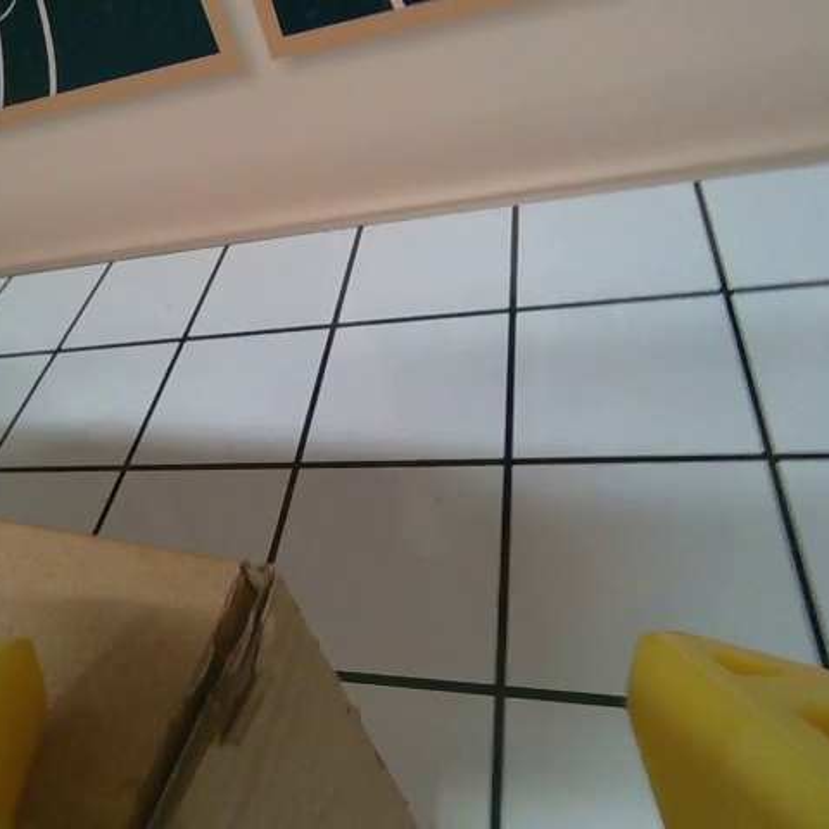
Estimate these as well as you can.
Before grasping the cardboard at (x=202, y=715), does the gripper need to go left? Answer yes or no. yes
